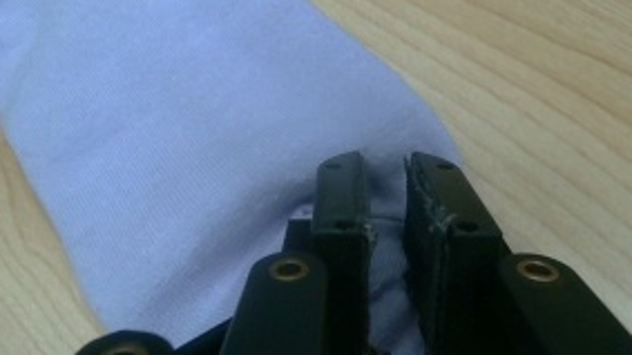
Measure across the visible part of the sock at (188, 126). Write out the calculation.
Actual span ≈ 8.3 cm
Opposite edges: (69, 255), (304, 1)
Apparent span = √((304 − 69)² + (255 − 1)²) = 346 px
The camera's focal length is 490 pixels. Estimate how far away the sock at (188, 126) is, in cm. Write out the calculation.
Distance = focal length × actual span / apparent span = 490 × 8.3 / 346 = 11.8 cm
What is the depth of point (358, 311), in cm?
7.5
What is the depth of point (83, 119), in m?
0.11
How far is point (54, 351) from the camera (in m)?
0.11
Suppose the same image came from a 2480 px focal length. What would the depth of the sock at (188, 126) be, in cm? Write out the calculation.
Distance = focal length × actual span / apparent span = 2480 × 8.3 / 346 = 59.5 cm
